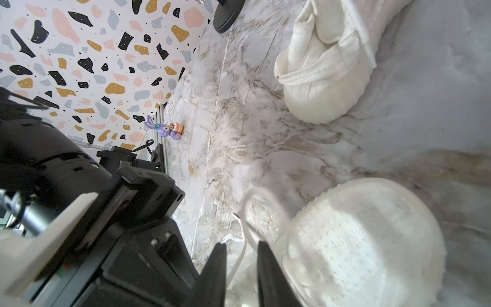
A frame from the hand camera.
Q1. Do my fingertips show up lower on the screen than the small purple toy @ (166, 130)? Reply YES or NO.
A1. YES.

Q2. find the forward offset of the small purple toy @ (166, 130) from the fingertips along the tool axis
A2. Approx. 0.355 meters.

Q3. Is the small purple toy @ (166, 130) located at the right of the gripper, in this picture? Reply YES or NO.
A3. NO.

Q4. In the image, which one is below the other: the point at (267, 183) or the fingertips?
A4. The fingertips.

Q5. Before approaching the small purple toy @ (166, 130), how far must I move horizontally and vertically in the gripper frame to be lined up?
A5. Left: 0.198 meters / down: 0.062 meters.

